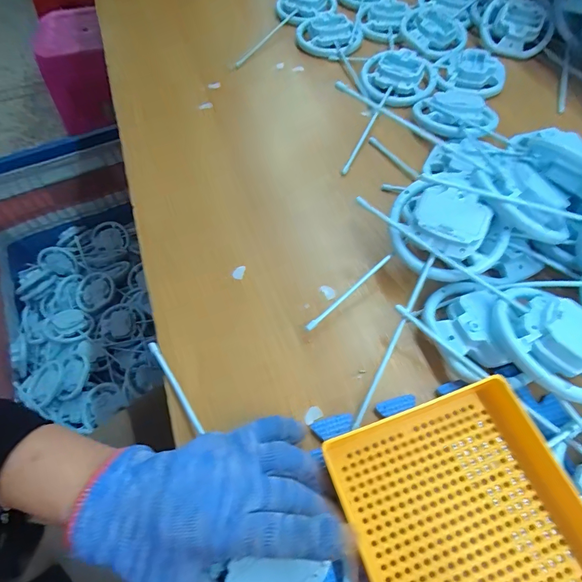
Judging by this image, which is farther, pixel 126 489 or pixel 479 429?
pixel 479 429

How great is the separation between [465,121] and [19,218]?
1214 mm

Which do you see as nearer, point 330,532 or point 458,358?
point 330,532

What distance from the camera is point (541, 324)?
29.9 cm

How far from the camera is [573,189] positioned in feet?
1.213

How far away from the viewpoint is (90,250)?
3.775 ft

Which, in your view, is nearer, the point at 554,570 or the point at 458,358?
the point at 554,570

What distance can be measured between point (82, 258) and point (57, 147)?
31.2 centimetres

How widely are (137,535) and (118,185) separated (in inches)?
45.53

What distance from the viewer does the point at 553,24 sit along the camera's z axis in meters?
0.623

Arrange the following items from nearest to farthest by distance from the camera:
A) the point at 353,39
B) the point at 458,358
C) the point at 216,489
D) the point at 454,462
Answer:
1. the point at 216,489
2. the point at 454,462
3. the point at 458,358
4. the point at 353,39

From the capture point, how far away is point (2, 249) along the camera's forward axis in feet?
3.779

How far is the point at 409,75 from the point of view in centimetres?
56.2

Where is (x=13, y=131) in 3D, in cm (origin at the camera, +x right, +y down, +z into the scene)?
(-126.6, -72.7, 172.7)

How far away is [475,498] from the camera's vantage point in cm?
26.9

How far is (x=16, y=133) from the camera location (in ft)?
5.657

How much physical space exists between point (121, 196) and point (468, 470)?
1.221m

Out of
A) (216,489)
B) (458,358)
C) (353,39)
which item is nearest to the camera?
(216,489)

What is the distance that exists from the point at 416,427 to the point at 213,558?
0.169 meters

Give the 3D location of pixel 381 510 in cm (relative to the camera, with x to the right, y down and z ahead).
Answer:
(6.4, 15.5, 26.6)

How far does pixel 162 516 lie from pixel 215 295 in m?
0.207

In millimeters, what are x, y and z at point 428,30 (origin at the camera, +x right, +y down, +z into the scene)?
(229, -432, 626)

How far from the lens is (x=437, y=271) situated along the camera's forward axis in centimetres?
34.7
